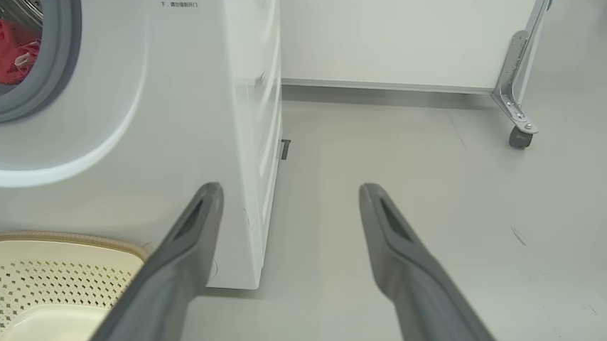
Does the surface at (144, 138) appear closer to the camera than the surface at (421, 141) in this picture? (Y/N)
Y
Looking at this photo, what's the depth of the surface at (256, 74) in cm? Number only.
41
How much further from the camera does the surface at (426, 235) appear to be than the surface at (317, 288) in cm? Number only.
9
How far away does the surface at (129, 266) sit from the point where this was shot in cm? Number only.
41
I'd like the distance from the camera to the surface at (142, 236). [cm] Number only.
41
How far does the surface at (421, 141) sit from the surface at (256, 74) in cm? Number only.
55
How far is the surface at (426, 235) from the surface at (129, 266) in cm? Number only.
47
